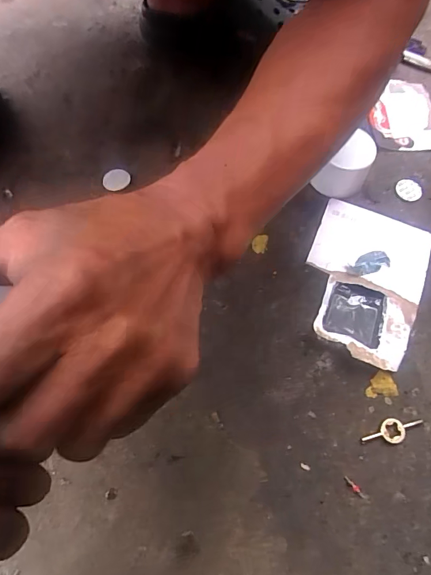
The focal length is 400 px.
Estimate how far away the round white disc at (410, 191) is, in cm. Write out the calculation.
Edge pixels: (394, 190), (422, 190)
True span ≈ 3.0 cm
Span in pixels = 422 - 394 = 28 px
Depth = focal length × true span / span in pixels = 400 × 3.0 / 28 = 42.9 cm
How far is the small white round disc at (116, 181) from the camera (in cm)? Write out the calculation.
Edge pixels: (102, 180), (131, 180)
True span ≈ 3.0 cm
Span in pixels = 131 - 102 = 29 px
Depth = focal length × true span / span in pixels = 400 × 3.0 / 29 = 41.4 cm
